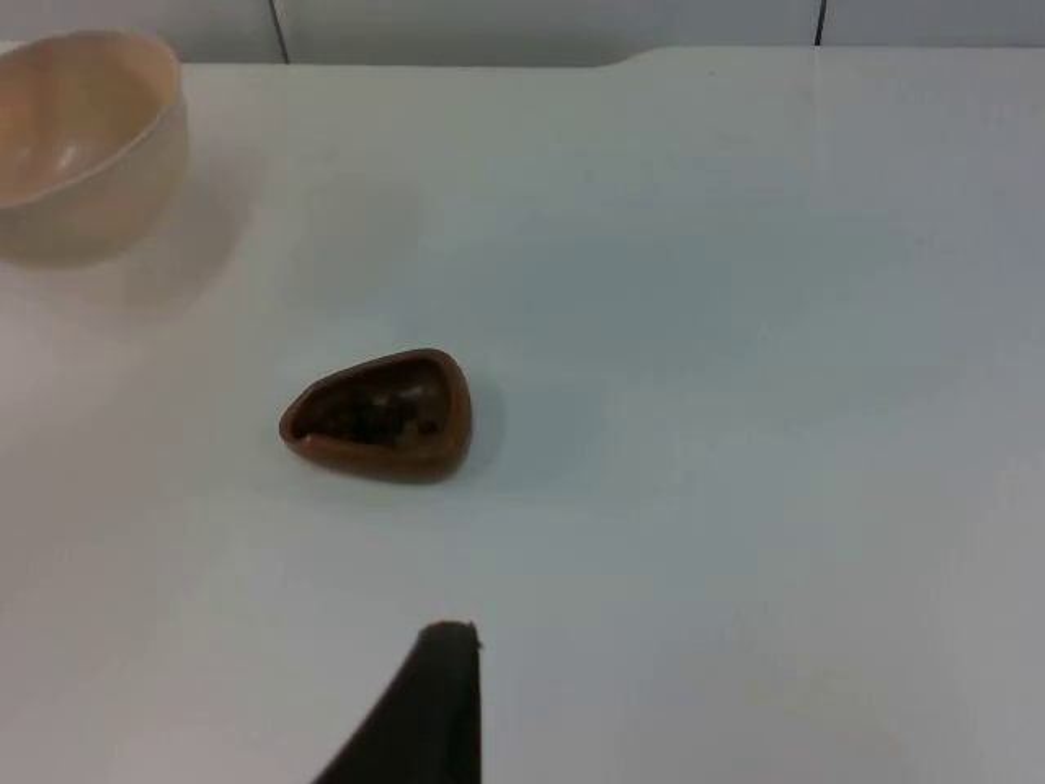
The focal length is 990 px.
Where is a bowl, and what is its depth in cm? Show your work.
Position in the image: (80, 141)
Edge pixels: (94, 31), (94, 262)
Size in the image = 262 - 31 = 231 px
Actual size ≈ 13.0 cm
Depth = focal length × actual size / size in the image = 990 × 13.0 / 231 = 55.7 cm
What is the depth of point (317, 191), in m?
0.641
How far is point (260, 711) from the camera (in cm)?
41.4
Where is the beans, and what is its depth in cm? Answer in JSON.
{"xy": [379, 417], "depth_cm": 49.6}
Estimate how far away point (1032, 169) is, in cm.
60.6
